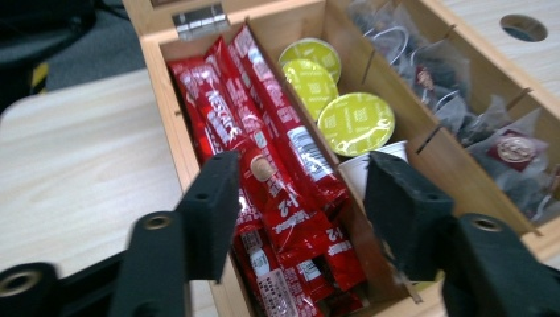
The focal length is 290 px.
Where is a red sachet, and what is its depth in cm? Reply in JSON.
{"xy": [304, 160], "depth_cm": 15.3}
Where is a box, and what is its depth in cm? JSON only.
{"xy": [288, 20], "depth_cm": 23.1}
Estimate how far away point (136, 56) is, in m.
1.203
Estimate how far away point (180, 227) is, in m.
0.066
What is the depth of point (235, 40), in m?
0.213
